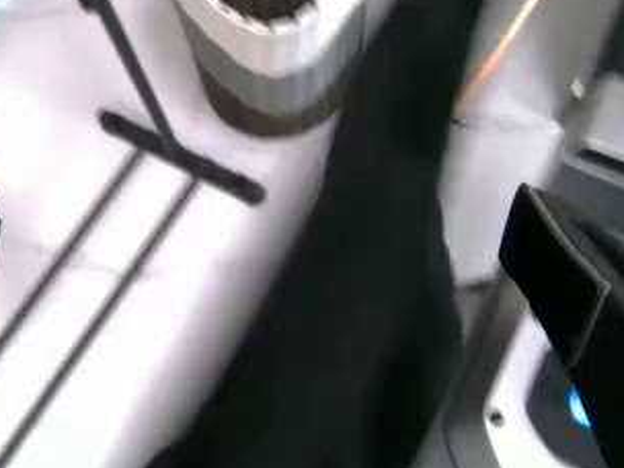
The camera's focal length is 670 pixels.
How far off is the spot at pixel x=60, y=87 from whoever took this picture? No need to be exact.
1.4 m
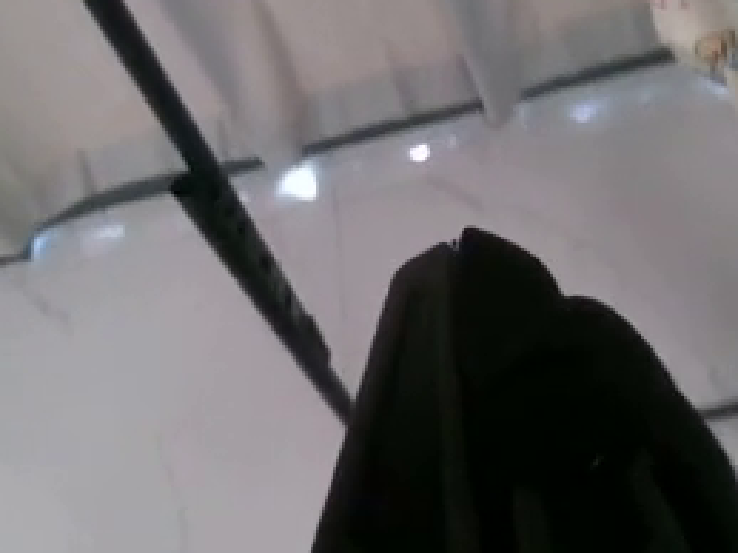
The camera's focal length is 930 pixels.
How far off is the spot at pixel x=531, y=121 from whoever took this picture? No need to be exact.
1.6 m
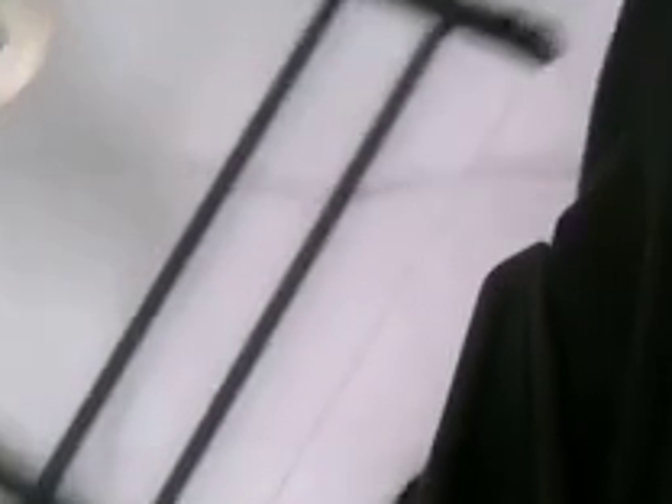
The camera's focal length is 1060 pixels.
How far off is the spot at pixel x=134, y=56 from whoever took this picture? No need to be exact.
1.4 m
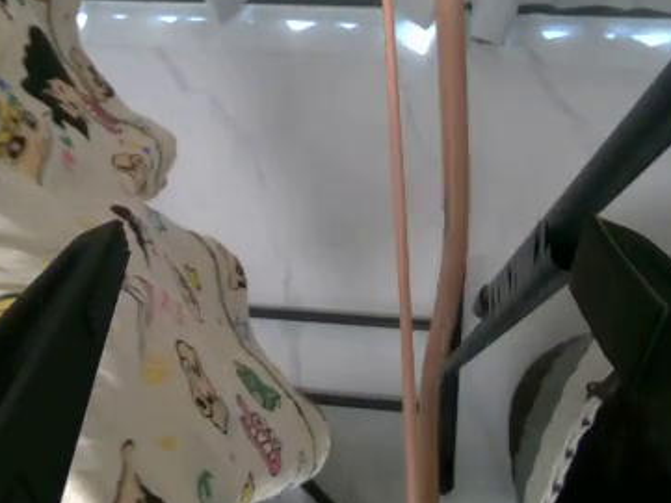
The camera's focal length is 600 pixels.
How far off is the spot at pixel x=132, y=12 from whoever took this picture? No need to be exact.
1.3 m
